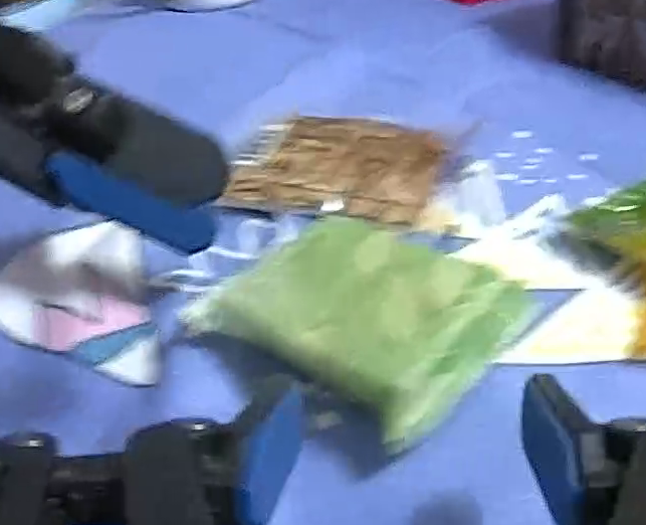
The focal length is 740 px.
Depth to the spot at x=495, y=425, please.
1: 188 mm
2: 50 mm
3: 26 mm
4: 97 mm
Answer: 1: 188 mm
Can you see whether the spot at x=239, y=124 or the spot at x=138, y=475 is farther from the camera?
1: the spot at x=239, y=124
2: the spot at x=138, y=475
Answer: 1: the spot at x=239, y=124
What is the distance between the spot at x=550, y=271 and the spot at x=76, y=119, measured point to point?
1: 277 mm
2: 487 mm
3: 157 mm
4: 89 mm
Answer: 3: 157 mm
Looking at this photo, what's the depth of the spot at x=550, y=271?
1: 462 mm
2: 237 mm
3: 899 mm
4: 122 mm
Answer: 2: 237 mm
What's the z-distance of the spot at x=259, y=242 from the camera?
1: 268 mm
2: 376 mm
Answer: 1: 268 mm
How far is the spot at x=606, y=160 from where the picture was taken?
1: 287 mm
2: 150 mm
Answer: 1: 287 mm
